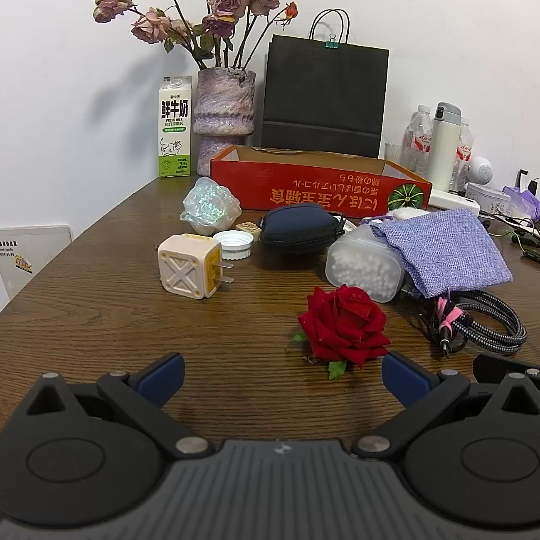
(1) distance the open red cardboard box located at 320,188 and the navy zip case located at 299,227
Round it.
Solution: My estimate is 18 cm.
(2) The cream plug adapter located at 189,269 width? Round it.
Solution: Around 5 cm, I'd say.
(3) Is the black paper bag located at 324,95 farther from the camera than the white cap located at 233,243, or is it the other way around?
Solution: The black paper bag, I'd say.
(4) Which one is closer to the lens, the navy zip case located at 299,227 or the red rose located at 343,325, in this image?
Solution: The nearer one is the red rose.
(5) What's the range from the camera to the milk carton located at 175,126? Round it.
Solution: The milk carton located at 175,126 sits about 59 cm away.
